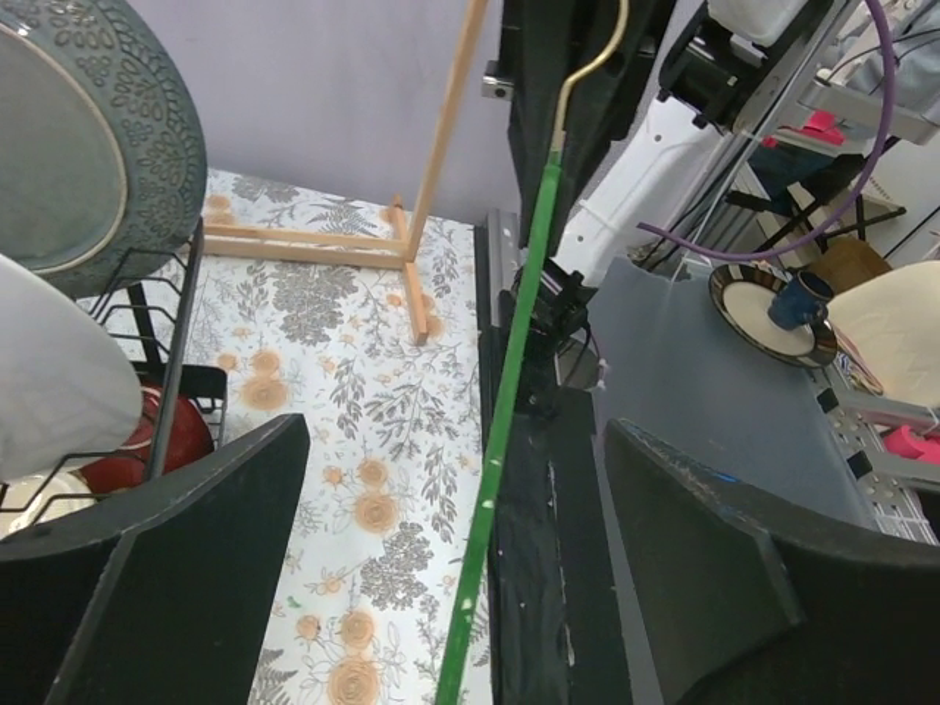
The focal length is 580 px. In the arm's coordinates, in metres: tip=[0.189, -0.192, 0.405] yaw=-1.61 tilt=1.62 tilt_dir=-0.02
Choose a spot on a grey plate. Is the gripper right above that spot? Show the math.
Grey plate: at (103, 165)
Where the gripper would land: below the picture
Offset right in the picture ≈ -0.171 m
Offset up in the picture ≈ 0.183 m
Picture right, in the arm's axes = (cos(yaw), sin(yaw)) = (cos(-1.61), sin(-1.61)) = (-0.039, -0.999)
Picture up, in the arm's axes = (-sin(yaw), cos(yaw)) = (0.999, -0.039)
Move = offset right × picture right + offset up × picture up = -0.171 × (-0.039, -0.999) + 0.183 × (0.999, -0.039) = (0.189, 0.164) m
Goal = tip + move = (0.189, -0.192) + (0.189, 0.164) = (0.378, -0.028) m
Distance to move = √(0.189² + 0.164²) = 0.250 m
Lined up (within 0.02 m)? 0.250 ≥ 0.02, so no
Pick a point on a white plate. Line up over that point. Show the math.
White plate: at (69, 388)
Where the gripper would land: below the picture
Offset right in the picture ≈ -0.131 m
Offset up in the picture ≈ 0.049 m
Picture right, in the arm's axes = (cos(yaw), sin(yaw)) = (cos(-1.61), sin(-1.61)) = (-0.039, -0.999)
Picture up, in the arm's axes = (-sin(yaw), cos(yaw)) = (0.999, -0.039)
Move = offset right × picture right + offset up × picture up = -0.131 × (-0.039, -0.999) + 0.049 × (0.999, -0.039) = (0.054, 0.129) m
Goal = tip + move = (0.189, -0.192) + (0.054, 0.129) = (0.243, -0.063) m
Distance to move = √(0.054² + 0.129²) = 0.140 m
Already lined up (within 0.02 m)? 0.140 ≥ 0.02, so no
